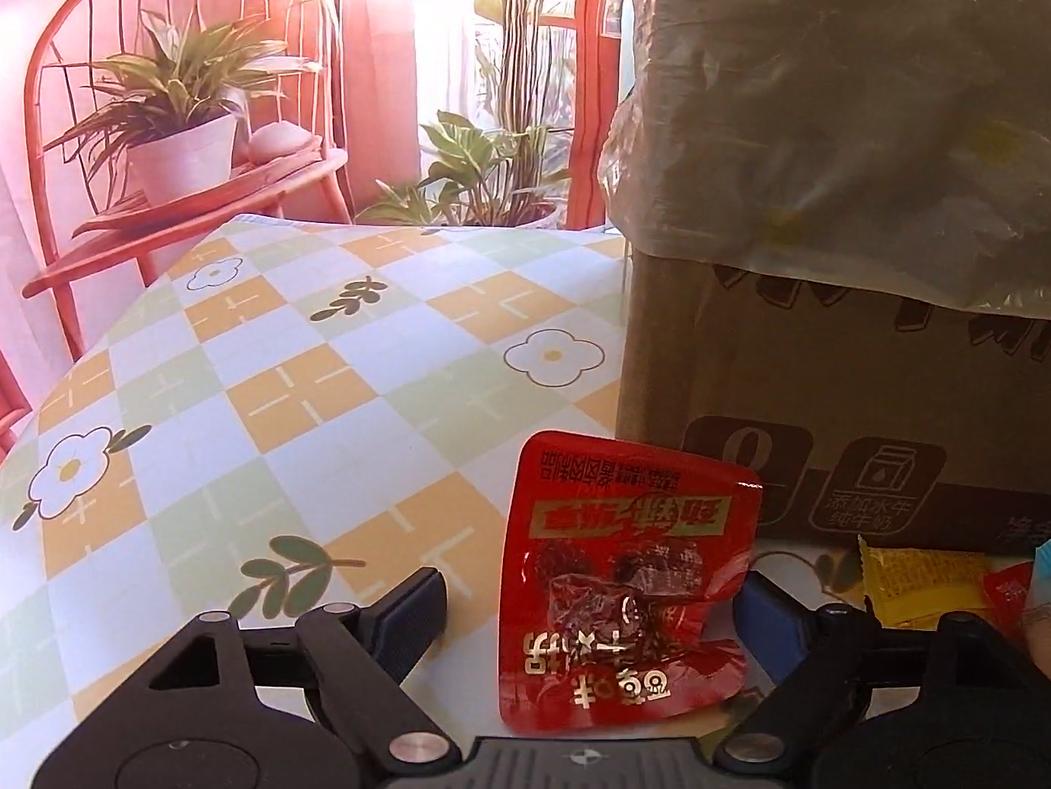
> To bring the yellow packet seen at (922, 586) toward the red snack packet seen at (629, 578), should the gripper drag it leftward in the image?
Yes
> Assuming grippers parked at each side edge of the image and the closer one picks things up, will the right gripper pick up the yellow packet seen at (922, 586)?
Yes
